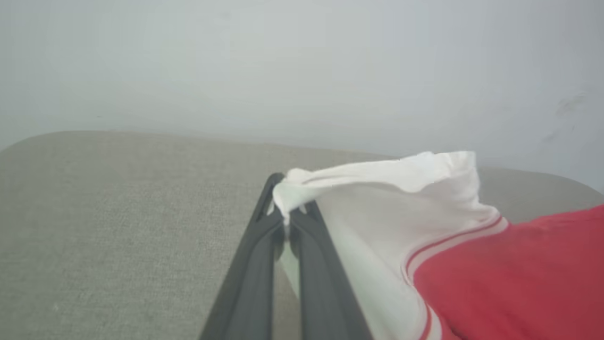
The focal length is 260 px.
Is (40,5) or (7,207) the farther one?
(40,5)

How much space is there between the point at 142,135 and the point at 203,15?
236 millimetres

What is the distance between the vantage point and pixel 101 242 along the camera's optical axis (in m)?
0.24

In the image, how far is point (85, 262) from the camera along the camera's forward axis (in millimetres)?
221

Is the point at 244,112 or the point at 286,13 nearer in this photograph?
the point at 286,13

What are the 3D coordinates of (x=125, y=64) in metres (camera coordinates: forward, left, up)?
(0.475, 0.338, 0.202)

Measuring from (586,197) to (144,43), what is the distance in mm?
879

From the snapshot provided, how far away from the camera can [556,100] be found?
0.61m

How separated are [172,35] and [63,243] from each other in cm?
38.5

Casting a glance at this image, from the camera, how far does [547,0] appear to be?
0.47m

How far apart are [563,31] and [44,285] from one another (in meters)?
0.90

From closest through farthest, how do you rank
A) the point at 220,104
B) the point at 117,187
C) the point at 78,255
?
the point at 78,255 → the point at 117,187 → the point at 220,104

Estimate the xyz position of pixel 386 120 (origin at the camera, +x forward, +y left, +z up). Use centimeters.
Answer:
(60.3, -19.5, 11.6)

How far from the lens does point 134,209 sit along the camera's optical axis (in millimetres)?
273

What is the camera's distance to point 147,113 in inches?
21.20

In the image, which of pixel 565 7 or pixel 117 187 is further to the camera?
pixel 565 7

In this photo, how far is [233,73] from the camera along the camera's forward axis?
505 mm

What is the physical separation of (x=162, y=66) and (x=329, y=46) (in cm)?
32.2

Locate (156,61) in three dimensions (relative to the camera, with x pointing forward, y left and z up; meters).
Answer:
(0.478, 0.277, 0.207)

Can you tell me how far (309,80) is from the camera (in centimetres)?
52.8

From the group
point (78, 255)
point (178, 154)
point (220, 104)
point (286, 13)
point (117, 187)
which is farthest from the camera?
point (220, 104)

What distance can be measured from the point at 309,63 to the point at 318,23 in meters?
0.07

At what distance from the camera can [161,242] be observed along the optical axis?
0.25 metres
